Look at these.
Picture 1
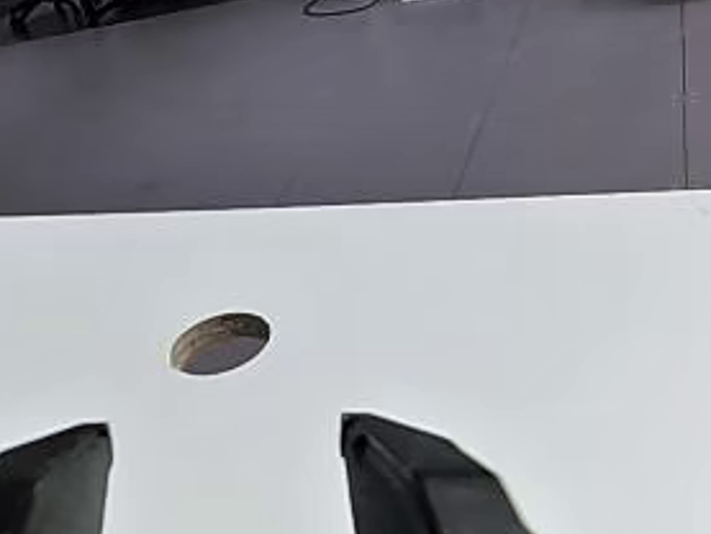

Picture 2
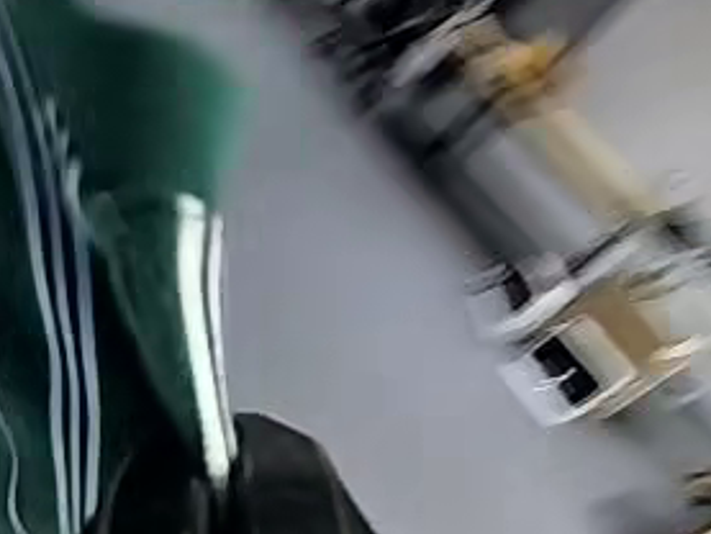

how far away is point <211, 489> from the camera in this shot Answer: Approximately 7.2 cm
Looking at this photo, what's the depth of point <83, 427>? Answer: Approximately 9.6 cm
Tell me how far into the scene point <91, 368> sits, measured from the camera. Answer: Approximately 9.3 cm
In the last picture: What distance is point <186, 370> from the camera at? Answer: Approximately 7.9 cm
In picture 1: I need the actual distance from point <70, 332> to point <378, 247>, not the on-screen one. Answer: Approximately 18.0 cm
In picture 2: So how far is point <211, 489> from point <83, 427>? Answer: Approximately 3.3 cm
